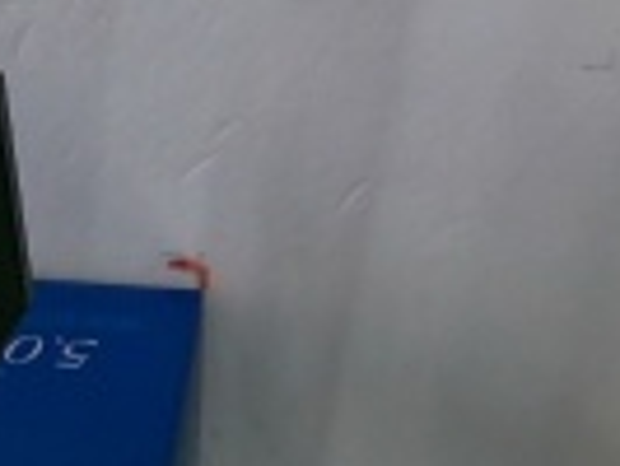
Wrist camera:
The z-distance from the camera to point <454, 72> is twenty-one centimetres.
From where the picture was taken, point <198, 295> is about twenty-three centimetres away.
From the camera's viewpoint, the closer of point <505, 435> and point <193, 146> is point <193, 146>.
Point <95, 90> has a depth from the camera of twenty-one centimetres.
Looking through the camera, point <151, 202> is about twenty-two centimetres away.
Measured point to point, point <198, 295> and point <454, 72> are eight centimetres apart.
